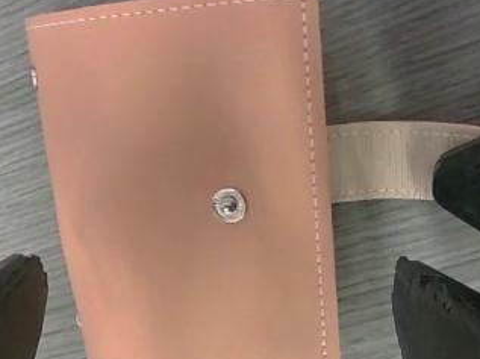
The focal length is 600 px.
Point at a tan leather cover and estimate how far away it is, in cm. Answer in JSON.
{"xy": [177, 97], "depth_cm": 14.6}
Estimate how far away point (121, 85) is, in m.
0.149
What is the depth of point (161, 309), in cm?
16.3
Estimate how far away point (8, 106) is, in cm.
17.8
